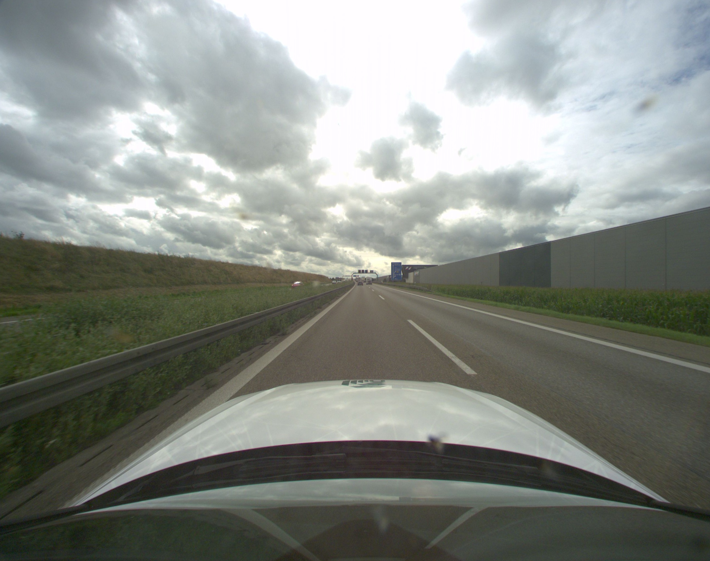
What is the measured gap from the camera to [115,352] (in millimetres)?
3110

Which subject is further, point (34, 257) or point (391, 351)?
point (34, 257)

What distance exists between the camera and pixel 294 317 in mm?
10152

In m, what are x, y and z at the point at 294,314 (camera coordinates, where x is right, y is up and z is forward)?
(-2.50, -1.35, 10.24)

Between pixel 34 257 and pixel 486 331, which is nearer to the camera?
pixel 486 331

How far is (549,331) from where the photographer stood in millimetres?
7693

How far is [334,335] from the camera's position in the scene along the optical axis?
7.55 m

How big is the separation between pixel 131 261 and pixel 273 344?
1356 inches

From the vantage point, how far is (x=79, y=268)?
934 inches

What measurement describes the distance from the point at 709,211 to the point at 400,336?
222 feet

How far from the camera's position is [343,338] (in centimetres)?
715

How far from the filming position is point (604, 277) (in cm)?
6211

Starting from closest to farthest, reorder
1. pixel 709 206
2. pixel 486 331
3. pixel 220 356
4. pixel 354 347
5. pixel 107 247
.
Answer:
1. pixel 220 356
2. pixel 354 347
3. pixel 486 331
4. pixel 107 247
5. pixel 709 206

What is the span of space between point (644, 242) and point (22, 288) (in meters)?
87.6

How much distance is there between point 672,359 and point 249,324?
8.60 meters

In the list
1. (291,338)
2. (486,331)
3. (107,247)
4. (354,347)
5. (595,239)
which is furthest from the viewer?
(595,239)

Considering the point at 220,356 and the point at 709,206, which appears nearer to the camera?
the point at 220,356

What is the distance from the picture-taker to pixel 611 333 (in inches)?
291

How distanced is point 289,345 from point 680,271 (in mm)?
71639

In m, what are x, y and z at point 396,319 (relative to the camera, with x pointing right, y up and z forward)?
(1.41, -1.55, 10.23)

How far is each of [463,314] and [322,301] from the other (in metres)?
9.56

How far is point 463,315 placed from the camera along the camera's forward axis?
11.3 m

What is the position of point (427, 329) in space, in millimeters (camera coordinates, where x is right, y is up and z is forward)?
(2069, -1537, 8155)
